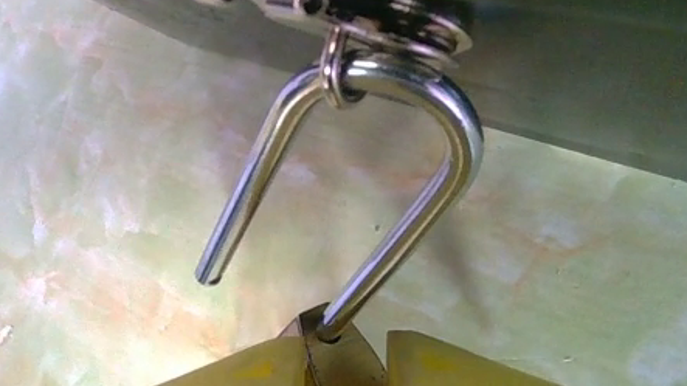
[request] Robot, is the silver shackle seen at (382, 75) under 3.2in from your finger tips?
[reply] yes
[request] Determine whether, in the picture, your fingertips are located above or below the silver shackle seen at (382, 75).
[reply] below
